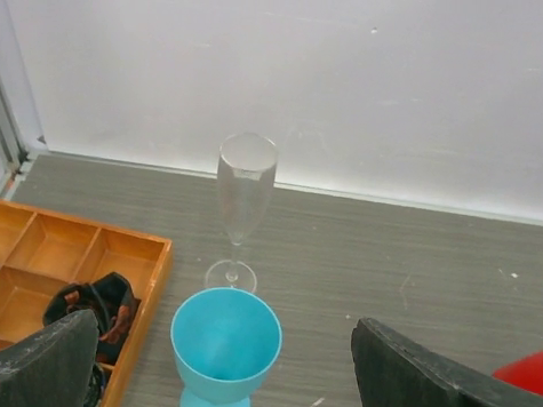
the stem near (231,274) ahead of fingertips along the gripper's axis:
28.2 centimetres.
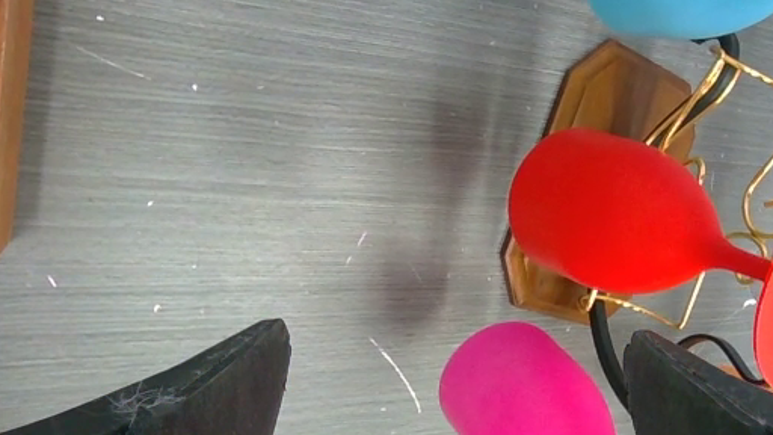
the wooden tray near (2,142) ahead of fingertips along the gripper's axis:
14.2 centimetres.
